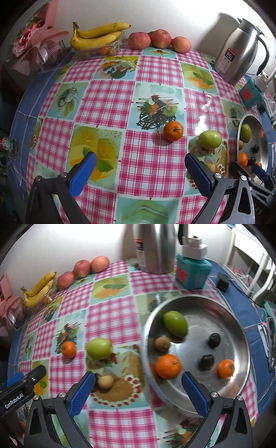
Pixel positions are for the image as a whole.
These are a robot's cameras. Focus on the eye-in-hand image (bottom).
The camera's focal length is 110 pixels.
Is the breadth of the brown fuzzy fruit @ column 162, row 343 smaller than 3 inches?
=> Yes.
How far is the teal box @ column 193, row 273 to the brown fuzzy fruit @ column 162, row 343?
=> 7.5 inches.
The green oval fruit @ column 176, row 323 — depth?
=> 6.7 inches.
